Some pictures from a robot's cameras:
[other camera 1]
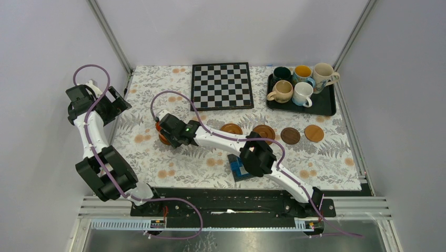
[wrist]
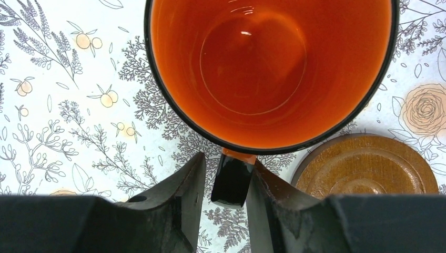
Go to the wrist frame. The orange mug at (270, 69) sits 69 mm from the gripper's fingertips.
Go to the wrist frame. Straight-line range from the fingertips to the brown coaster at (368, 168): 111 mm.
